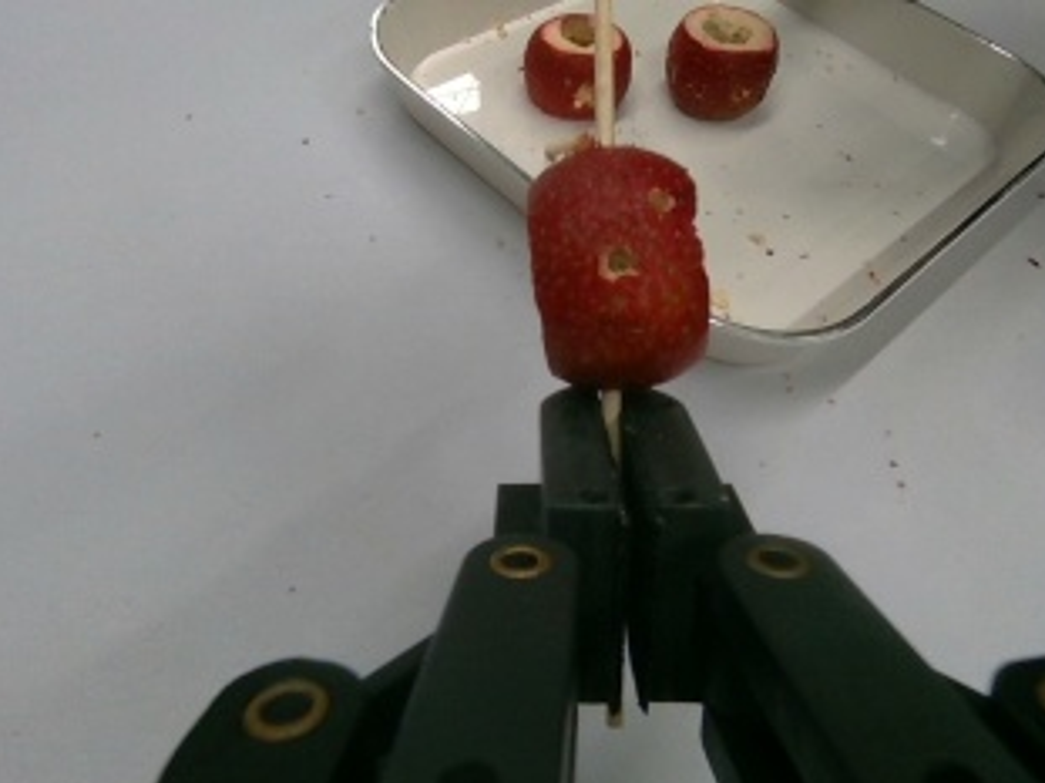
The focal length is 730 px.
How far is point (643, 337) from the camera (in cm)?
8.4
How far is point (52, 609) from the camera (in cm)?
12.2
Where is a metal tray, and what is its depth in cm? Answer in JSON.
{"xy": [865, 183], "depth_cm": 19.6}
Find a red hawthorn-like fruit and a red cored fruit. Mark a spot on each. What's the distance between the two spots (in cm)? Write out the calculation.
Red hawthorn-like fruit: at (616, 250), depth ~ 8.0 cm
Red cored fruit: at (720, 62), depth ~ 18.8 cm
Offset in the image plane ~ 8.2 cm
Depth offset = 18.8 - 8.0 = 10.8 cm
Total distance = sqrt(offset in the image plane**2 + depth offset**2) = sqrt(8.2**2 + 10.8**2) = 13.6 cm
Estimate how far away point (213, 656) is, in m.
0.120
